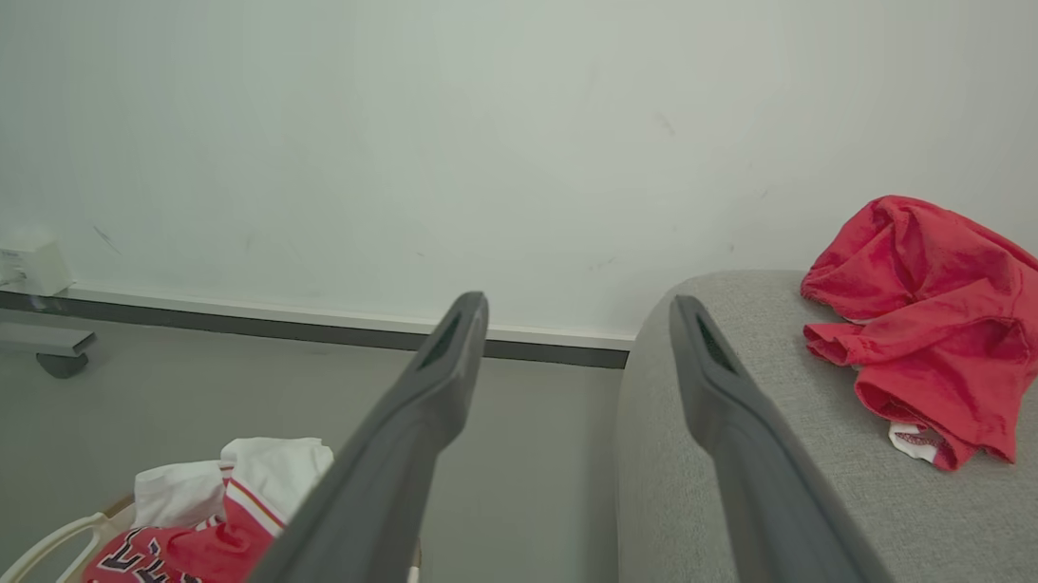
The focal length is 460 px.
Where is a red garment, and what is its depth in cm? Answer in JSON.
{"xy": [941, 290], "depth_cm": 30.5}
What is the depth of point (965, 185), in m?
0.638
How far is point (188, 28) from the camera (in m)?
0.584
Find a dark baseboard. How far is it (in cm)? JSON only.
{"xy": [102, 310], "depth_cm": 79.8}
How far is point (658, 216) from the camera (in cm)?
68.7
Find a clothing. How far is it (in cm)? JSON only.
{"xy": [186, 551], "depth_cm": 35.9}
